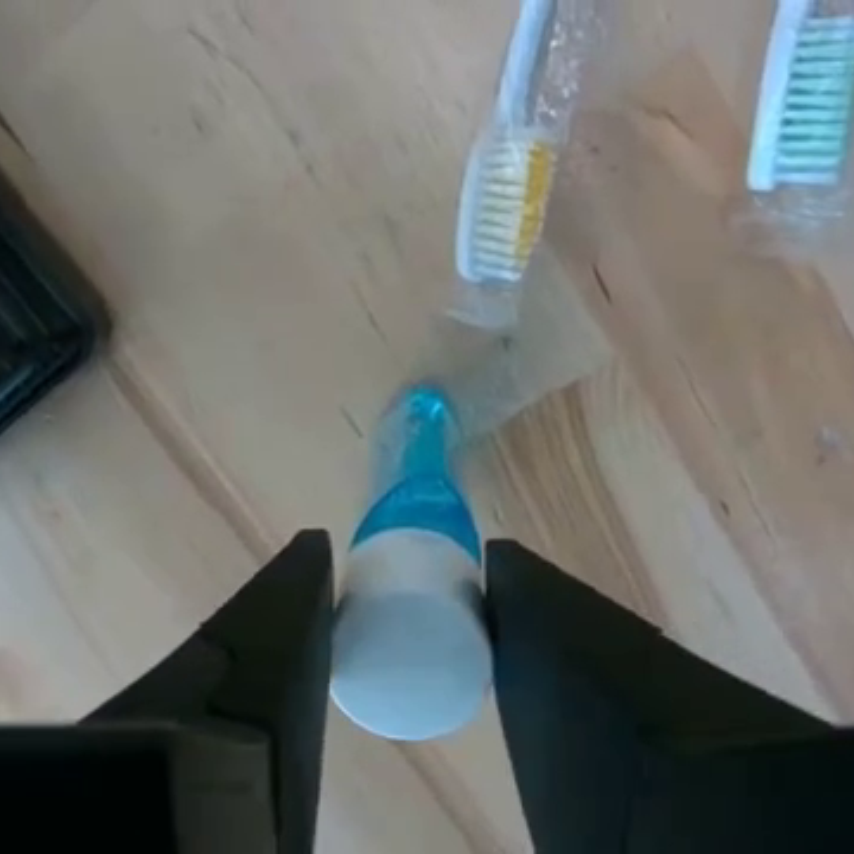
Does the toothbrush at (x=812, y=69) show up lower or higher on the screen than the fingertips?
higher
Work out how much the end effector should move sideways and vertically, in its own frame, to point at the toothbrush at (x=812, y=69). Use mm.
79 to the right / 71 up
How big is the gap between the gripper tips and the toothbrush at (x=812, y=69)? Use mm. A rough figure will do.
122
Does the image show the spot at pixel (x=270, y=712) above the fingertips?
no
